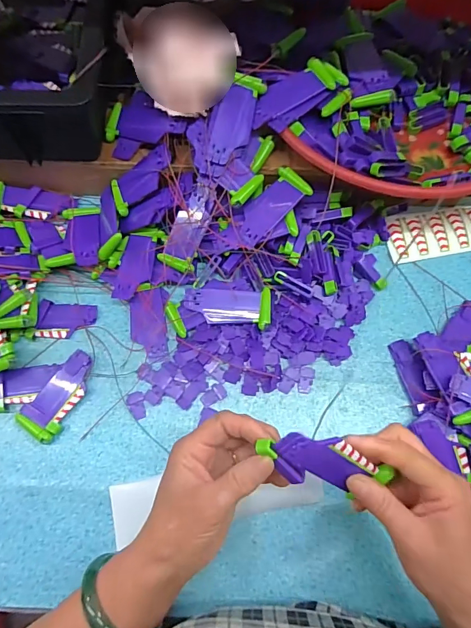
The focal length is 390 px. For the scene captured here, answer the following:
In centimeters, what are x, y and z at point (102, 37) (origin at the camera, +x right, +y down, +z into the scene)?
(-12.3, -25.5, 36.0)

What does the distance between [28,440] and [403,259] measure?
1.448 feet

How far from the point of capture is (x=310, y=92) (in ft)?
1.293

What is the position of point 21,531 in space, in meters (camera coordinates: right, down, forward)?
(-0.197, 0.200, 0.348)

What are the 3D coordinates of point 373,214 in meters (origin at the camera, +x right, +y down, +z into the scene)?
(0.157, -0.113, 0.454)

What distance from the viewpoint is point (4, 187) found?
1.453 feet

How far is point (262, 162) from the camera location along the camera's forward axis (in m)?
0.411

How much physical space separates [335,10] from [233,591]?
592mm

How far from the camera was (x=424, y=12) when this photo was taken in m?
0.515

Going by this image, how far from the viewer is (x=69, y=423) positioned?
37.9cm

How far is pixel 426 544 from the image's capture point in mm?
260

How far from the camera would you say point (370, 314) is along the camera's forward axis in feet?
1.413

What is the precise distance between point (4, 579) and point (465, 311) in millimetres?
516

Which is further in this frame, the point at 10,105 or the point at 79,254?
the point at 79,254

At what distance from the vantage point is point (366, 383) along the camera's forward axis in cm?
40.6

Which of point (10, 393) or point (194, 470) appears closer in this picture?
point (194, 470)

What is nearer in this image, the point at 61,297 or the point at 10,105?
the point at 10,105

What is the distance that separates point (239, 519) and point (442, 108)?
18.69 inches

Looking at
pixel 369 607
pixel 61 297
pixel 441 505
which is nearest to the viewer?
pixel 441 505

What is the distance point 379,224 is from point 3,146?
1.321 feet

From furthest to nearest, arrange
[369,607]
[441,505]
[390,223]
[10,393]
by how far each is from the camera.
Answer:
[390,223], [10,393], [369,607], [441,505]

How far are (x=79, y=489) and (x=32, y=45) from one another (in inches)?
19.47

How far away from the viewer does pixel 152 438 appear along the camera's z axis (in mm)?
381
